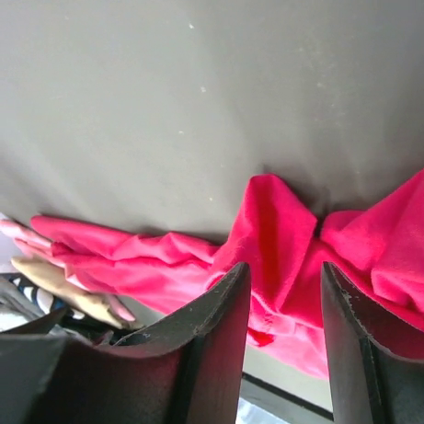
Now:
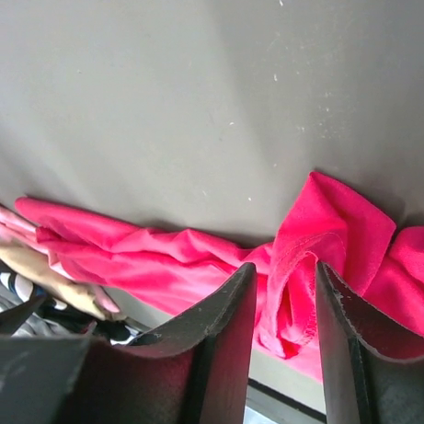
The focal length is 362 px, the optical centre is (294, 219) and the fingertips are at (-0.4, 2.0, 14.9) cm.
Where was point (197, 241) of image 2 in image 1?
[178, 243]
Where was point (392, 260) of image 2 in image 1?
[323, 243]
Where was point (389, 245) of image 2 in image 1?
[315, 231]
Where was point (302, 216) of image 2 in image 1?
[245, 215]
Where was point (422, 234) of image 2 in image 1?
[342, 217]
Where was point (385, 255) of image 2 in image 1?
[313, 240]
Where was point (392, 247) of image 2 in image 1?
[321, 232]
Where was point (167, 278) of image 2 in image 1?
[162, 280]
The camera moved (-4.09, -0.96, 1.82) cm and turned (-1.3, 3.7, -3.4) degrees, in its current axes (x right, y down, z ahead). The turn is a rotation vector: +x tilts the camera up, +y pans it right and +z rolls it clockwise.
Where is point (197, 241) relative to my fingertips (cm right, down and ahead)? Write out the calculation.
Match in image 1: (178, 243)
Lens distortion: small
Without the rotation = (178, 243) rotated by (1.3, -3.7, 3.4) degrees = (151, 227)
Shift in x = 151 - 197 = -46 px
Pixels from centre = 151 - 294 = -143 px
Depth = (focal length * move right - pixels from centre * move ahead) / shift = (362 * (-4.09) - (-143) * 1.82) / (-46) = (-1480.58 - (-260.26)) / (-46) = -1220.32 / (-46) = 26.5 cm
Right of the camera = (x - centre x) * depth / focal length = (197 - 294) * 26.5 / 362 = -7.1 cm
Down from the camera = (y - centre y) * depth / focal length = (241 - 219) * 26.5 / 362 = 1.6 cm
From the fingertips = (right, down, depth) - fingertips = (-7.1, 1.6, 26.5) - (-0.4, 2.0, 14.9) = (-6.7, -0.4, 11.6) cm
Between the fingers? no
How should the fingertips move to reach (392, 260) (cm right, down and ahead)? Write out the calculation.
Match in image 1: (323, 243)
Lens distortion: small
Without the rotation = (323, 243) rotated by (1.3, -3.7, 3.4) degrees = (298, 236)
Shift in x = 298 - 392 = -94 px
Pixels from centre = 298 - 294 = 4 px
Depth = (focal length * move right - pixels from centre * move ahead) / shift = (362 * (-4.09) - 4 * 1.82) / (-94) = (-1480.58 - 7.28) / (-94) = -1487.86 / (-94) = 15.8 cm
Right of the camera = (x - centre x) * depth / focal length = (392 - 294) * 15.8 / 362 = 4.3 cm
Down from the camera = (y - centre y) * depth / focal length = (260 - 219) * 15.8 / 362 = 1.8 cm
From the fingertips = (right, down, depth) - fingertips = (4.3, 1.8, 15.8) - (-0.4, 2.0, 14.9) = (4.7, -0.2, 0.9) cm
Between the fingers? maybe
